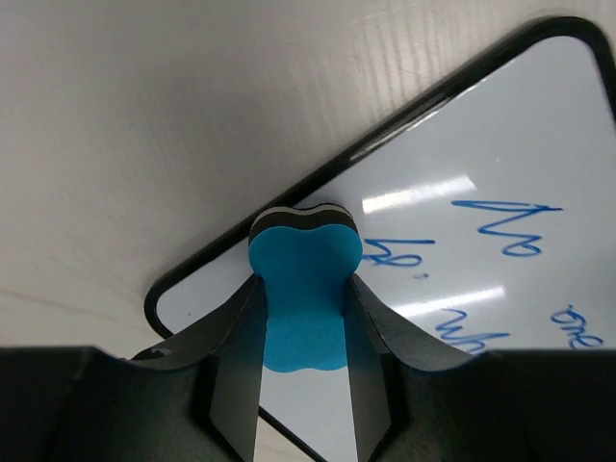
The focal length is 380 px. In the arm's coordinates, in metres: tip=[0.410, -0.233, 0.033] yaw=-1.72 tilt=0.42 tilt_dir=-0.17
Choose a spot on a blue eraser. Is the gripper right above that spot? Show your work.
Blue eraser: at (305, 252)
Spot straight below the gripper: (306, 280)
Error right in the picture ≈ 0.000 m
Error up in the picture ≈ 0.019 m
Picture right, in the arm's axes = (cos(yaw), sin(yaw)) = (cos(-1.72), sin(-1.72)) = (-0.149, -0.989)
Picture up, in the arm's axes = (-sin(yaw), cos(yaw)) = (0.989, -0.149)
Move = error right × picture right + error up × picture up = 0.000 × (-0.149, -0.989) + 0.019 × (0.989, -0.149) = (0.019, -0.003) m
New position = tip + move = (0.410, -0.233) + (0.019, -0.003) = (0.429, -0.236) m
Length of the move = √(0.019² + (-0.003)²) = 0.019 m
Lined up (within 0.02 m)? 0.019 < 0.02, so yes
